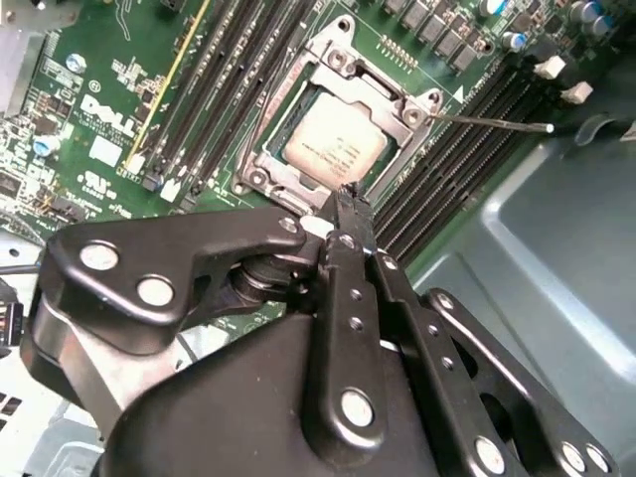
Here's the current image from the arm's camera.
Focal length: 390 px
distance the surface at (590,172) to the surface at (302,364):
17.3cm.
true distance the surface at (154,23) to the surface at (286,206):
10.4cm.
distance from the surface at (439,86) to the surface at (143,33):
14.0cm.
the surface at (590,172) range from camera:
17.9cm.
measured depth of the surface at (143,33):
17.4cm.
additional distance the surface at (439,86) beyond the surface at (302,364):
11.6cm.
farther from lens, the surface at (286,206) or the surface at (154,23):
The surface at (286,206).
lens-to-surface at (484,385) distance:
10.1cm.
